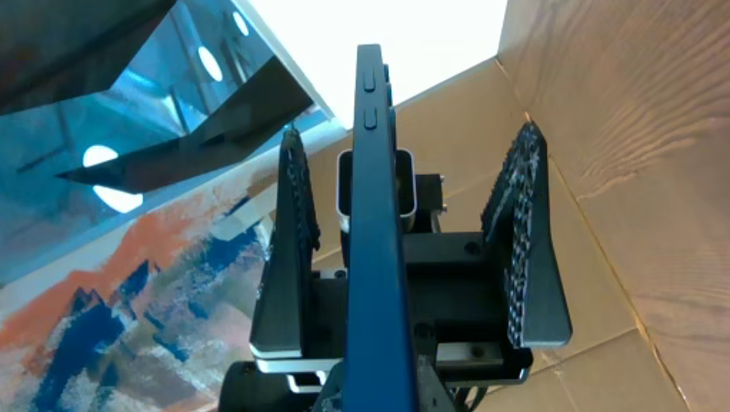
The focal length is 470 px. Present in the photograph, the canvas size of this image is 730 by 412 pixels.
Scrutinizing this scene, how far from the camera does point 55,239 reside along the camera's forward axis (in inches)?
40.26

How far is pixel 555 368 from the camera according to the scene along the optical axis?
877mm

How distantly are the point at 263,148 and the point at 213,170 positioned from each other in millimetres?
121

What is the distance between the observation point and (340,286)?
20.6 cm

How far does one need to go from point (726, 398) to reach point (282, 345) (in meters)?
0.764

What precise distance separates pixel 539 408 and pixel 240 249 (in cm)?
67.5

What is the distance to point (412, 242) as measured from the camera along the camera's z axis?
0.713 ft

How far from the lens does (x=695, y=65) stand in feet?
1.354

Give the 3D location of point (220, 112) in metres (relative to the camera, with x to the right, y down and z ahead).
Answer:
(-0.257, -0.167, 0.836)

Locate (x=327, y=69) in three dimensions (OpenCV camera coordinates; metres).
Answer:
(-0.060, -0.222, 0.766)

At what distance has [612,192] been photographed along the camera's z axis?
710 millimetres

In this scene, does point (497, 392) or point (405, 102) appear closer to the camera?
point (497, 392)

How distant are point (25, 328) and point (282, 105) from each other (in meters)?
0.770

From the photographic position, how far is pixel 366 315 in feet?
0.264

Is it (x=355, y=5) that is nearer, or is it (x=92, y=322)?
(x=355, y=5)

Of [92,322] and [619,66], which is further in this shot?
[92,322]

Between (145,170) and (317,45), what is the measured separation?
0.473m

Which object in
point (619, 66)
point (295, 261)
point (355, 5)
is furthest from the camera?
point (355, 5)

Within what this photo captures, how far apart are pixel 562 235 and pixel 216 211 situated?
2.322 feet

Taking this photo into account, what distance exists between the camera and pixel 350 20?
26.18 inches

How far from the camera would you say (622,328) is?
2.825 feet

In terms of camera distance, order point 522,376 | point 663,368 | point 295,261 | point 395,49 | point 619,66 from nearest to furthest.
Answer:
point 295,261, point 522,376, point 619,66, point 395,49, point 663,368

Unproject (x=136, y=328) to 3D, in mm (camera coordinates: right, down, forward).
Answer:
(-490, 262, 984)
